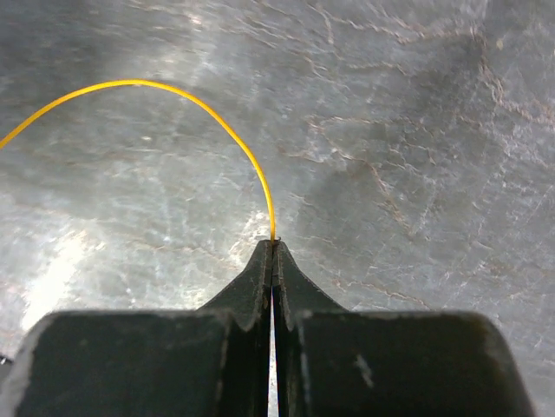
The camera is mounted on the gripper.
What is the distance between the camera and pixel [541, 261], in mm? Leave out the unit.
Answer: 189
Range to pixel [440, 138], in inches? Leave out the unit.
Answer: 6.5
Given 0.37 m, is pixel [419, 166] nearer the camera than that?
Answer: yes
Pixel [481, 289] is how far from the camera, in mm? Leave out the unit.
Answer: 198
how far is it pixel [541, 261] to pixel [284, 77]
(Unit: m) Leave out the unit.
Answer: 0.175
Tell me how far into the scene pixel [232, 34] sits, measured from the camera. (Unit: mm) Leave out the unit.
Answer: 151
